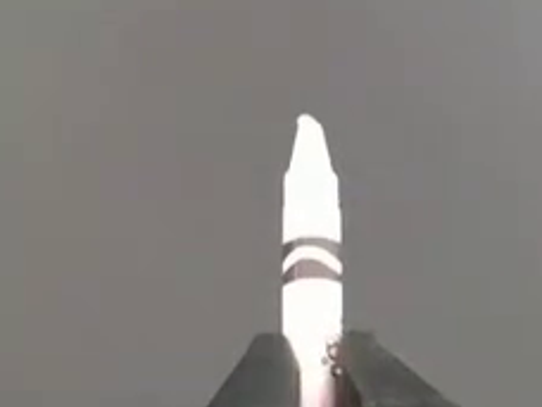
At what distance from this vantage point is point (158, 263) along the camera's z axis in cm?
23.9

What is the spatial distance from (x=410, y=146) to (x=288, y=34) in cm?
5.9

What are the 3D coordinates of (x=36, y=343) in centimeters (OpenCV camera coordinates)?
(-6.9, 4.1, 22.4)

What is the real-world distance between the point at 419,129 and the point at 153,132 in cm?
9.2

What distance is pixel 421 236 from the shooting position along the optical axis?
0.844 ft

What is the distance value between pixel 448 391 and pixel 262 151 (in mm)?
98

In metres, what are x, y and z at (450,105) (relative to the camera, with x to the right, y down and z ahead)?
(0.063, -0.034, 0.279)

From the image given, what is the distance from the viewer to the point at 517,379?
0.797 ft

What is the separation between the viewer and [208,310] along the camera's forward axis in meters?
0.236

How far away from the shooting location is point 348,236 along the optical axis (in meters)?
0.253

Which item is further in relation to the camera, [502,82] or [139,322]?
[502,82]

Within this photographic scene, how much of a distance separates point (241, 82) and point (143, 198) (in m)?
0.055

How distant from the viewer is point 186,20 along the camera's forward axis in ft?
0.901

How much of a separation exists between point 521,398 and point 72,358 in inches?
5.47

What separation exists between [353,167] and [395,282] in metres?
0.042

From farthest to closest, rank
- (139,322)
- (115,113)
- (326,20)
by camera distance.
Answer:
(326,20), (115,113), (139,322)

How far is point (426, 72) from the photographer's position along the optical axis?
282 mm

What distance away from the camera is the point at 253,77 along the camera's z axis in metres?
0.270

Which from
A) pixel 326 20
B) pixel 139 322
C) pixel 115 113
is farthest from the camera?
pixel 326 20

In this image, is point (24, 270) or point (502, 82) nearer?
point (24, 270)

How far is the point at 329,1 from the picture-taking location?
0.287 metres

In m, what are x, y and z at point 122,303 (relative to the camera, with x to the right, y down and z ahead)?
(-0.045, 0.030, 0.232)
